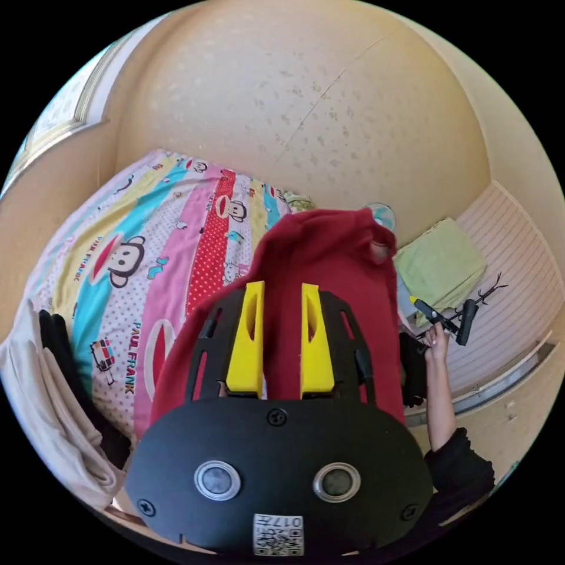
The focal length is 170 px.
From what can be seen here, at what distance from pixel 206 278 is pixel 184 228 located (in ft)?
0.833

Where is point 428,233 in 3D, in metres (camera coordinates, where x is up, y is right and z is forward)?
(0.780, 2.072, 1.782)

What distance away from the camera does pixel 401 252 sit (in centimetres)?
206.0

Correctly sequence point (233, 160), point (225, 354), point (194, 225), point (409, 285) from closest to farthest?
point (225, 354)
point (194, 225)
point (233, 160)
point (409, 285)

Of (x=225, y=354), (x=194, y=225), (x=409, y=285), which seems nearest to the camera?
(x=225, y=354)

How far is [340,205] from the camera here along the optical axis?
1.462 m

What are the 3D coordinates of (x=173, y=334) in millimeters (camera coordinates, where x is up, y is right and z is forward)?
(-118, -282, 353)

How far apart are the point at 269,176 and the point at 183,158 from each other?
709mm

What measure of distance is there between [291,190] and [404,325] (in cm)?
141.0

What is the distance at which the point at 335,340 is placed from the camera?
8.0cm

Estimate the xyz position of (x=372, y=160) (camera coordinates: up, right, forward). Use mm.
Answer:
(1116, 765, 1072)

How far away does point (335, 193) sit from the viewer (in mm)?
1352

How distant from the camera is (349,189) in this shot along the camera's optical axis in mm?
1317

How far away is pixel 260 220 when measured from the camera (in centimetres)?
85.3

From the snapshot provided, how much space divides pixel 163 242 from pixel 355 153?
150.2 centimetres

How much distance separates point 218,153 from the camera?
95.7cm

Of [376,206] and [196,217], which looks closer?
[196,217]

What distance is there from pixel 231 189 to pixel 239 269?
64.9cm

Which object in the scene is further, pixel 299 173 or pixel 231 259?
pixel 299 173

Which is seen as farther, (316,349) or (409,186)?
(409,186)

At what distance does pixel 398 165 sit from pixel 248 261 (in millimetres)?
1668

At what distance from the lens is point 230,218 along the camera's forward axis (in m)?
0.730

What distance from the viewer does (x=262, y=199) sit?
1022 millimetres
